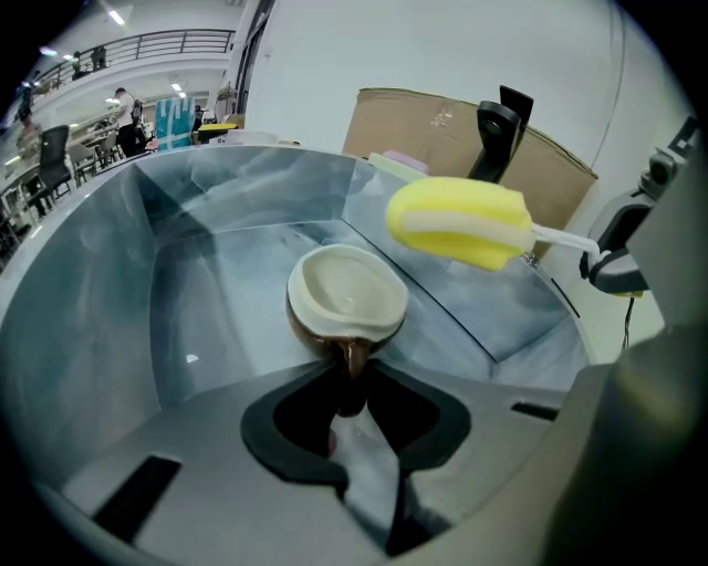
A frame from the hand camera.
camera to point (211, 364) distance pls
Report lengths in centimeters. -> The camera is 10.0 cm from point (211, 364).
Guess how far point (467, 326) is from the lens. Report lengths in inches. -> The depth is 8.7 in.
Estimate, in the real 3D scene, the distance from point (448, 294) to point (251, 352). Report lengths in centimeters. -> Best guess: 25.9 cm.
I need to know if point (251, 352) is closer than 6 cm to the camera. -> No
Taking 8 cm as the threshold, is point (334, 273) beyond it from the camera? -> Yes
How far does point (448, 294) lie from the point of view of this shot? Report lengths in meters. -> Approximately 0.232 m.
